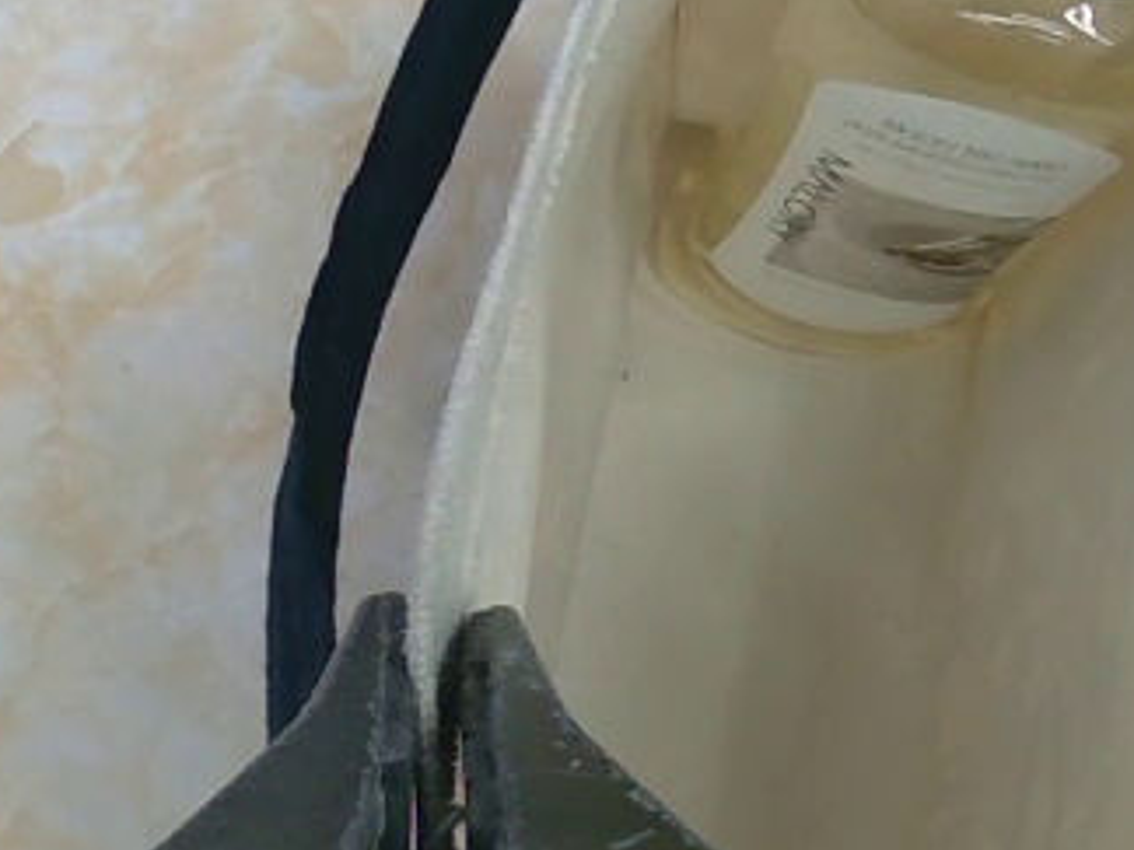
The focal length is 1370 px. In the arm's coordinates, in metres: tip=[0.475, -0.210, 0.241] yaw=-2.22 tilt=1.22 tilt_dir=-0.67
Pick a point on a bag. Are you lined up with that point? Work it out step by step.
Bag: pixel (1128, 596)
Spot straight below the gripper: (430, 826)
Gap right in the picture ~ 0.144 m
Gap up in the picture ~ 0.037 m
Picture right, in the arm's axes = (cos(yaw), sin(yaw)) = (cos(-2.22), sin(-2.22)) = (-0.605, -0.797)
Picture up, in the arm's axes = (-sin(yaw), cos(yaw)) = (0.797, -0.605)
Move = gap right * picture right + gap up * picture up = 0.144 * (-0.605, -0.797) + 0.037 * (0.797, -0.605) = (-0.058, -0.137) m
Target = tip + move = (0.475, -0.210) + (-0.058, -0.137) = (0.417, -0.347) m
Length of the move = sqrt((-0.058)**2 + (-0.137)**2) = 0.149 m
Lined up (within 0.02 m)? 0.149 >= 0.02, so no
